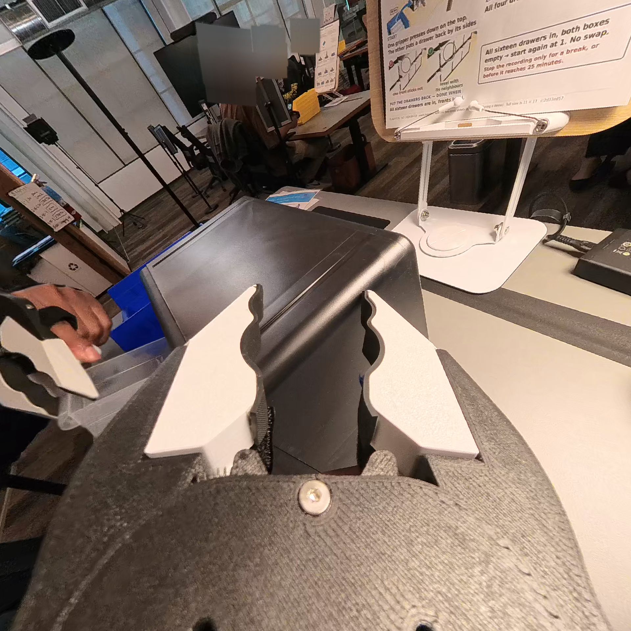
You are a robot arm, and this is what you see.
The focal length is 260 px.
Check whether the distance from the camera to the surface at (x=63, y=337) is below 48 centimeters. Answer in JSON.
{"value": true}
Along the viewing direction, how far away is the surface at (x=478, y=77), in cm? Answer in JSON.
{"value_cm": 30.8}
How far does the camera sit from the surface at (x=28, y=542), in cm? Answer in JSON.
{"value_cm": 42.5}
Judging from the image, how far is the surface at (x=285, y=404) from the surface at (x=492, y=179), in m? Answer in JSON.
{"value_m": 2.269}
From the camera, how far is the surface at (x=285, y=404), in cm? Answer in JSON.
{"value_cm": 15.2}
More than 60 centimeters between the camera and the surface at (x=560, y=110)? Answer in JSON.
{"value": false}
